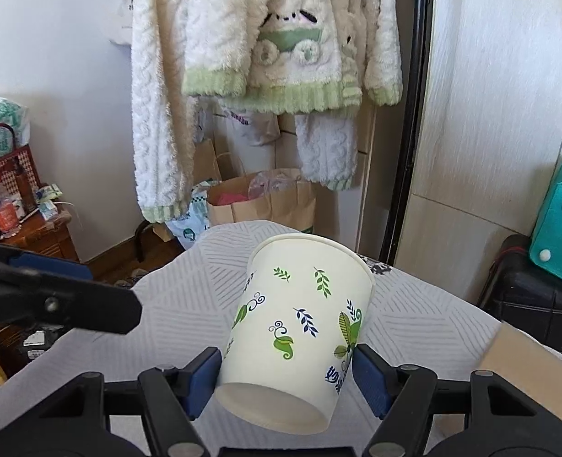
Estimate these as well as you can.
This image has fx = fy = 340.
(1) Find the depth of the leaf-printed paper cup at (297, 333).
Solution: 11.6 centimeters
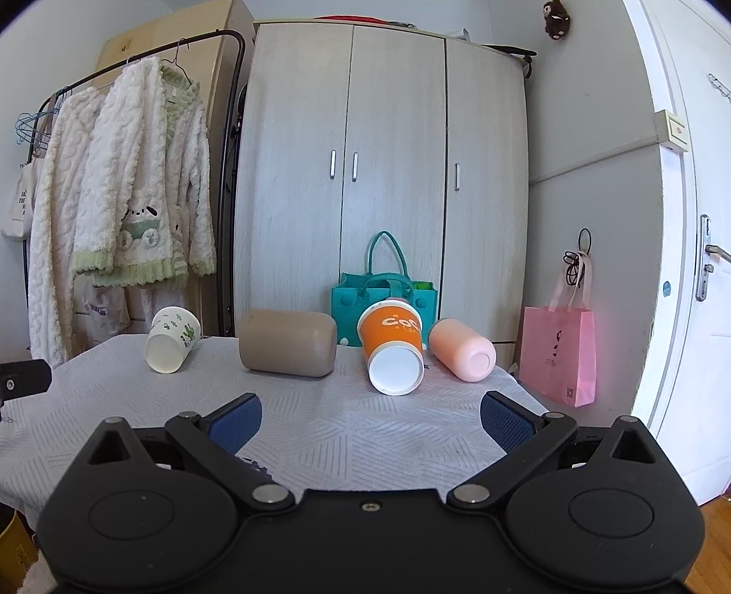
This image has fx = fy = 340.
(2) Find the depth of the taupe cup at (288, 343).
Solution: 36.6 centimeters
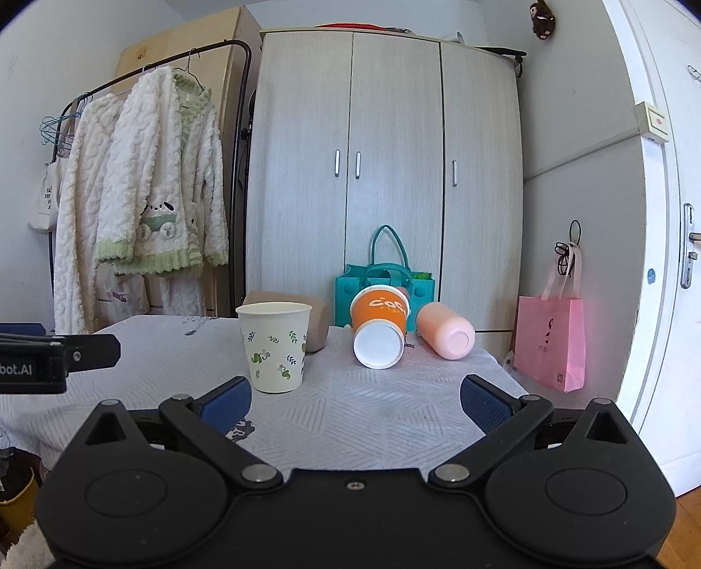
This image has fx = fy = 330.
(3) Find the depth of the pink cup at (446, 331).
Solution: 40.1 centimeters
